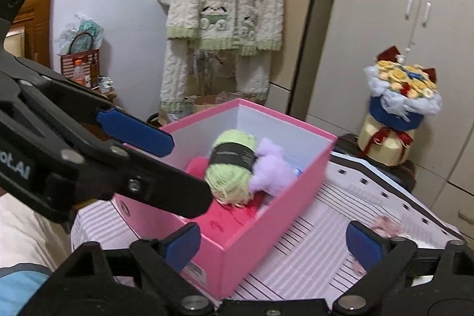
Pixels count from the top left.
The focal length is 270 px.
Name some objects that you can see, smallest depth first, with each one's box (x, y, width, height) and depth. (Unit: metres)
1. pink box: [115, 99, 221, 200], 0.233 m
2. green yarn ball: [205, 129, 52, 77], 0.363 m
3. purple plush toy: [249, 138, 47, 59], 0.364 m
4. flower bouquet: [358, 46, 84, 120], 0.706 m
5. plastic bottle: [72, 59, 14, 27], 0.933 m
6. brown woven basket: [60, 31, 40, 57], 1.034 m
7. plastic bottle: [86, 56, 13, 32], 1.043 m

